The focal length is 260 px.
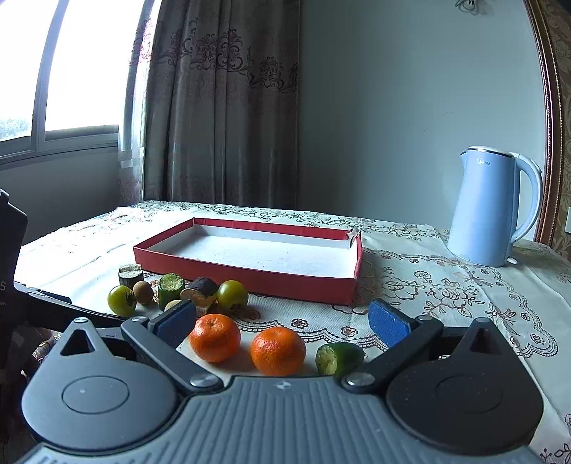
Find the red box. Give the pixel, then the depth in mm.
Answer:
[246,277], 309 mm

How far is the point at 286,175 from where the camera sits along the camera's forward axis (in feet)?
4.696

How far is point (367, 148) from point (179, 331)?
4.007 ft

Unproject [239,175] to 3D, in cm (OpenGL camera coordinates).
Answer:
(-18.7, 26.7, -112.0)

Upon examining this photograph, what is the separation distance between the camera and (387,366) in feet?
0.202

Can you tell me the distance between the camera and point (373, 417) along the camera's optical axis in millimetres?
44

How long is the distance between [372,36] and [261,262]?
4.104 feet

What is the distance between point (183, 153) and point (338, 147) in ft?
2.449

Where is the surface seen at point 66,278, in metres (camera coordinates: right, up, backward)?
(-0.325, -0.062, -0.300)

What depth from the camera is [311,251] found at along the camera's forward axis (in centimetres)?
44.8

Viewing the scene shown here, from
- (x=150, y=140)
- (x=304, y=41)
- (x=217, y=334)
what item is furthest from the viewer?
(x=304, y=41)

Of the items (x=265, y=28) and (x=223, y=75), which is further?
(x=265, y=28)

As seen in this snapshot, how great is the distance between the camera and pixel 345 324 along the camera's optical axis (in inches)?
10.38

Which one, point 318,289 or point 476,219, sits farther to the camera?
point 476,219

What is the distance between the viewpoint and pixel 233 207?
743 millimetres

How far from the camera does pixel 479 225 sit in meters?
0.414

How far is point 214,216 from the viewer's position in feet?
2.091

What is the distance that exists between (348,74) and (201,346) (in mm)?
1348
